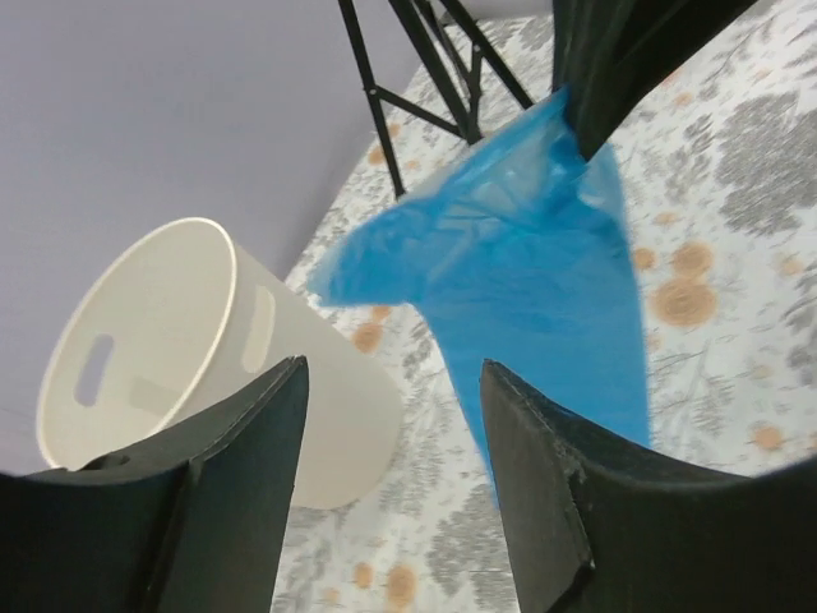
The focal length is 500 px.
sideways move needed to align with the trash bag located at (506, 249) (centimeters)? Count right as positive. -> +4.1
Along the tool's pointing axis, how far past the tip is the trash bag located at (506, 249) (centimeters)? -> 5.4
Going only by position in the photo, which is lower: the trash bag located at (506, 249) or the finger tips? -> the finger tips
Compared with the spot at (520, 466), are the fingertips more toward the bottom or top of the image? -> top
